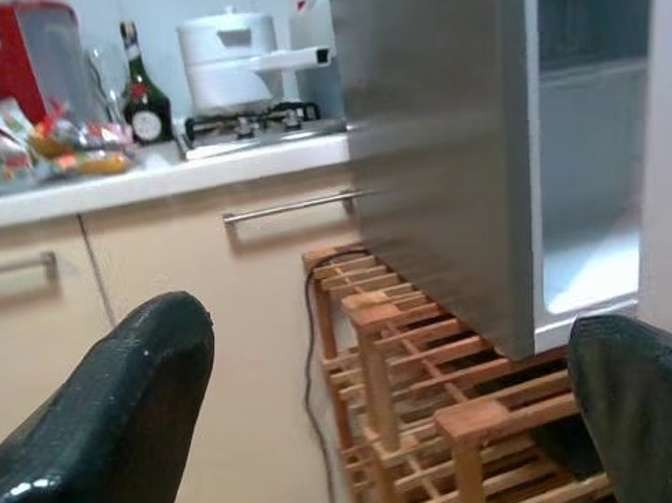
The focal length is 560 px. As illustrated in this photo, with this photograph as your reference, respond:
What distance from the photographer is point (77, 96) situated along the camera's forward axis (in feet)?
3.624

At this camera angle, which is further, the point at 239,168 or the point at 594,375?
the point at 239,168

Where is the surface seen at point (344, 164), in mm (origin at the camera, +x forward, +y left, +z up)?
(870, -13, 134)

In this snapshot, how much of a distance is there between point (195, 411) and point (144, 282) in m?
0.801

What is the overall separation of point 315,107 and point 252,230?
296mm

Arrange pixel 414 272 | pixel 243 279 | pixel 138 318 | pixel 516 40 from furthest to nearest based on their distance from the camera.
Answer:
1. pixel 243 279
2. pixel 414 272
3. pixel 516 40
4. pixel 138 318

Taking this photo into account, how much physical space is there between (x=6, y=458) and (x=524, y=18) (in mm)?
412

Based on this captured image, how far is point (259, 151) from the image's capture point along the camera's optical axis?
81.9 centimetres

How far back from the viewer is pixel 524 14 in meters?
0.389

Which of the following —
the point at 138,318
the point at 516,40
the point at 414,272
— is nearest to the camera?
the point at 138,318

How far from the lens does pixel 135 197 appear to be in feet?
2.580

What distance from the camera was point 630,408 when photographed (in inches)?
3.24

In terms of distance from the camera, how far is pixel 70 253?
0.798m

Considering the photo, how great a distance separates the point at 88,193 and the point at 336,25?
40.5cm

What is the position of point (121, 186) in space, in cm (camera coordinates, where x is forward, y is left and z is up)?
(77.6, 29.2, 8.8)

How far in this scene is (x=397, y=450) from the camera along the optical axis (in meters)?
0.722

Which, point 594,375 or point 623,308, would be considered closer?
point 594,375

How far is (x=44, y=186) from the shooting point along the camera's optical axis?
77.2 cm

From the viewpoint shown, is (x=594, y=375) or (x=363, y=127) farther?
(x=363, y=127)

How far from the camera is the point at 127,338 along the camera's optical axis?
0.254ft

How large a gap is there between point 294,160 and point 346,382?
0.384 metres

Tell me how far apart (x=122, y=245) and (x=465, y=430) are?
587 millimetres

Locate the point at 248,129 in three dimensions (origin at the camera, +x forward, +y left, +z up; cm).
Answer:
(89.8, 13.9, 19.2)
